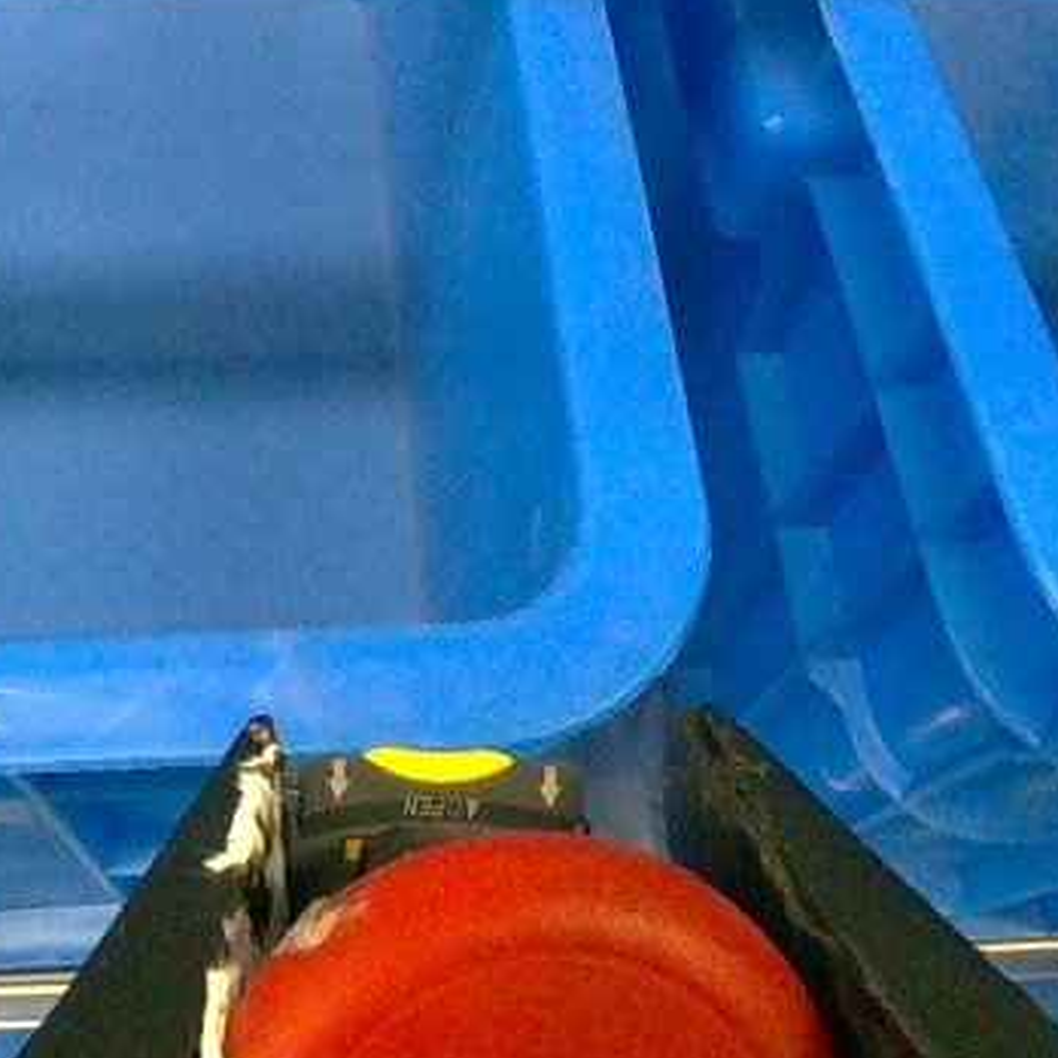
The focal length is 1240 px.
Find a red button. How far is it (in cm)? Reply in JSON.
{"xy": [518, 1004], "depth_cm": 6.6}
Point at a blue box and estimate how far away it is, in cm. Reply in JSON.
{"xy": [19, 299], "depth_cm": 36.3}
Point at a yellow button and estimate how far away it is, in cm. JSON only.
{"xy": [430, 767], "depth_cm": 9.4}
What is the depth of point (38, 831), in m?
0.17
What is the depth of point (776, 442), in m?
0.23
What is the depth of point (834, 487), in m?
0.21
